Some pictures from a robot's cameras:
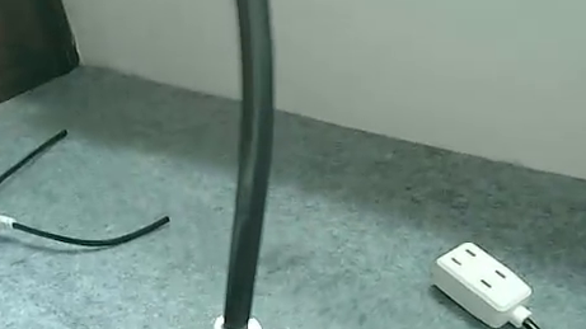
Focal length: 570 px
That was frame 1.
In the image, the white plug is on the right.
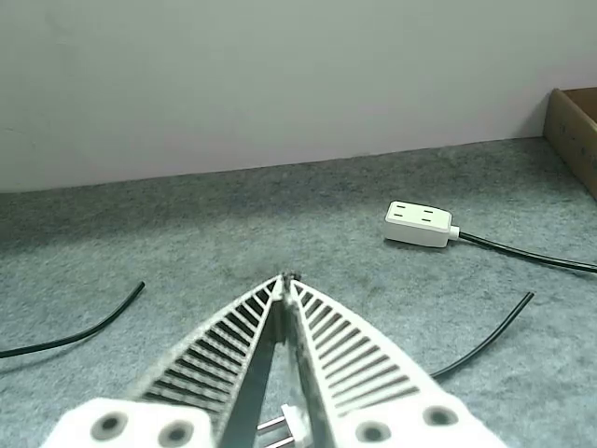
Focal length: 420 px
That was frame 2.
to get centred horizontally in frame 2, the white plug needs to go left.
